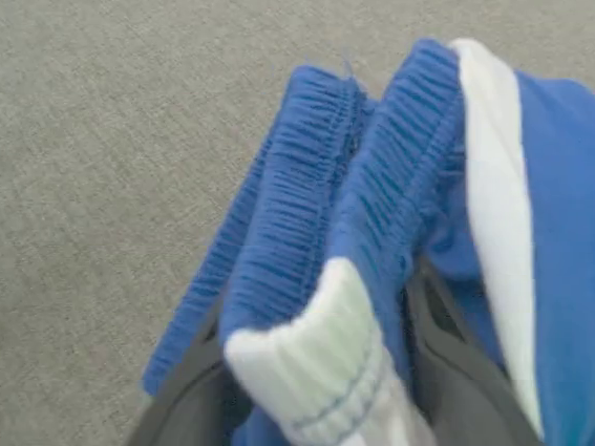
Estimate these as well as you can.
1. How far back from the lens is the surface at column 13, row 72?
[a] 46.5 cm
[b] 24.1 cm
b
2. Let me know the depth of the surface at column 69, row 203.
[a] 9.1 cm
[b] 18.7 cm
b
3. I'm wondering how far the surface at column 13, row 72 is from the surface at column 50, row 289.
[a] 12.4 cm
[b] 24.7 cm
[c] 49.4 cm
a
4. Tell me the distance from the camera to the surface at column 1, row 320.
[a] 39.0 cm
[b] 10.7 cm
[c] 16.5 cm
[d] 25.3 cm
c
